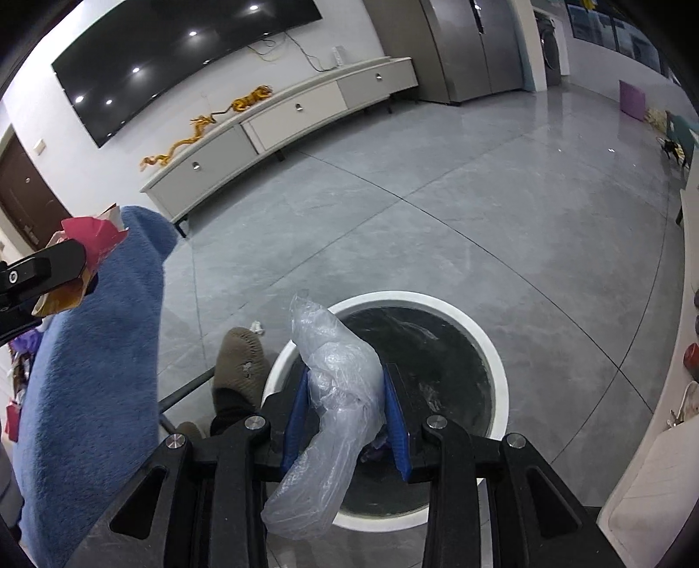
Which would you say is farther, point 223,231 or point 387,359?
point 223,231

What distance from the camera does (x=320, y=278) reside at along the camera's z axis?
0.747m

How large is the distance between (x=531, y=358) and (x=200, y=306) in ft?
3.312

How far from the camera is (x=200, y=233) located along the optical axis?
49.64 inches

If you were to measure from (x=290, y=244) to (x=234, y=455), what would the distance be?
886 millimetres

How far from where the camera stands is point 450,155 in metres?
0.930

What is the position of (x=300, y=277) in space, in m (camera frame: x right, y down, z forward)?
(-0.134, -0.077, 0.780)

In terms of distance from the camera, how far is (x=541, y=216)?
2.004ft

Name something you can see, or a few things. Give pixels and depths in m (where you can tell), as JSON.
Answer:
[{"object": "long white low cabinet", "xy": [288, 118], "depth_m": 1.206}, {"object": "round white-rimmed black-lined bin", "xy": [493, 350], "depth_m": 0.229}, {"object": "blue fleece cover", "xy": [96, 371]}]

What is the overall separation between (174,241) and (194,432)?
459 mm

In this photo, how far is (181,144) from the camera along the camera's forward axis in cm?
112.3

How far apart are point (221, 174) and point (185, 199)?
0.783 ft

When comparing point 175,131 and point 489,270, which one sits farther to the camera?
point 175,131

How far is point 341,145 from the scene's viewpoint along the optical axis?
1312 millimetres

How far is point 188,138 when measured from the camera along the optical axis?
3.841ft

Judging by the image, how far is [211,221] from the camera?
1.291m

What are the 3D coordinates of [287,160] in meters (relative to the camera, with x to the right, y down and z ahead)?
(-0.356, -0.871, 1.439)

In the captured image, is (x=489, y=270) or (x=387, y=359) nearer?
(x=387, y=359)
